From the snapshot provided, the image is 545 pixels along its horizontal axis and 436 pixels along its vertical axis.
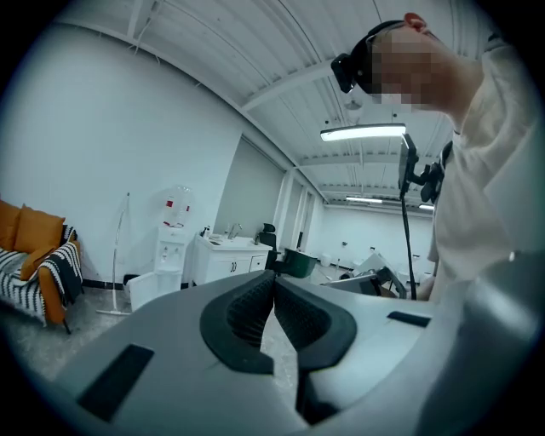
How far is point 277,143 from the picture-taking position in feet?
7.73

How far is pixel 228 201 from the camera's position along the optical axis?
2045mm

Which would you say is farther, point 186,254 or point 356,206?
point 356,206

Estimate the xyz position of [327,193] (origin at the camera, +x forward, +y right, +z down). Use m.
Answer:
(4.753, 2.100, -0.846)

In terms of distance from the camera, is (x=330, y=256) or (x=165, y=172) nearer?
(x=165, y=172)

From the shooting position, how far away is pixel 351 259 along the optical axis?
448.9cm

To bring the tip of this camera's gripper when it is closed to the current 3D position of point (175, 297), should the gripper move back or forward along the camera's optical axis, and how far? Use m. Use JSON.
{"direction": "back", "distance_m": 0.047}

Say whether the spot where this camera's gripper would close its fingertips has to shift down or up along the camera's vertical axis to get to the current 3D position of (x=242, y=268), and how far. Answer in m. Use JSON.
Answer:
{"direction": "down", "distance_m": 0.648}

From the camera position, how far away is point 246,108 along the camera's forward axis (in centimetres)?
157.9

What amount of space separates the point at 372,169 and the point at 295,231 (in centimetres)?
273.4

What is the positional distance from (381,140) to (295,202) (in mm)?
2627

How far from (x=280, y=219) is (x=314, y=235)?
239.3cm

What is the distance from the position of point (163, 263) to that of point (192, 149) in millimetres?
1363

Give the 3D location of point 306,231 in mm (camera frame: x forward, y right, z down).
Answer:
(4470, 1164, 558)

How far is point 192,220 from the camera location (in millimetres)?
1486

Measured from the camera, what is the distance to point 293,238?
388.6 centimetres

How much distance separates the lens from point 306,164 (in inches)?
118.46

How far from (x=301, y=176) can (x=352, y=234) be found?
10.374 ft

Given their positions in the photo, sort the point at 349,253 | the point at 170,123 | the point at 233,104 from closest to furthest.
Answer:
the point at 170,123
the point at 233,104
the point at 349,253

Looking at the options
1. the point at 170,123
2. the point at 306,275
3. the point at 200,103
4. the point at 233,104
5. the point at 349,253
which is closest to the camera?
the point at 170,123

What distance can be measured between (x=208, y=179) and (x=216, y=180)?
0.416ft

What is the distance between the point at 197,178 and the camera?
1.49m

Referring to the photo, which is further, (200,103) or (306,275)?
(306,275)

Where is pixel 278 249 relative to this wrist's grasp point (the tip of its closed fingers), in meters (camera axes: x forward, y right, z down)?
(2.980, 0.109, 0.770)

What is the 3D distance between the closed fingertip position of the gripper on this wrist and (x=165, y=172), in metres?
1.70

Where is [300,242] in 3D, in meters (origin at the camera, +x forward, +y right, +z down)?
(4.429, 0.946, 0.944)

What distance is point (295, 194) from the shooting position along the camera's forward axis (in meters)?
3.77
